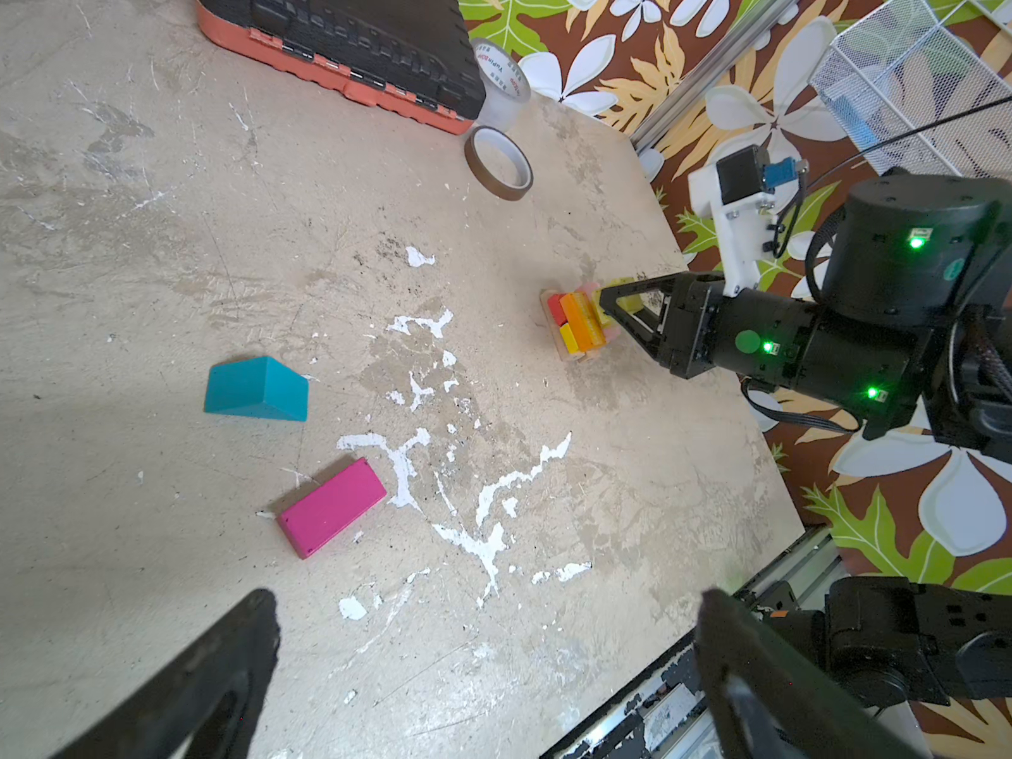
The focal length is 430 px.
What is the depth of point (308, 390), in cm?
29.7
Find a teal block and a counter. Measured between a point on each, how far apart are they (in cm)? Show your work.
Teal block: pixel (256, 389), depth: about 25.4 cm
Counter: pixel (79, 263), depth: about 25.0 cm
Gap across the image: about 12.3 cm
Depth gap = 25.4 - 25.0 = 0.4 cm
Straight-line distance = sqrt(gap across the image^2 + depth gap^2) = sqrt(12.3^2 + 0.4^2) = 12.3 cm
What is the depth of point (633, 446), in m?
0.47
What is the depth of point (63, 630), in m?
0.20
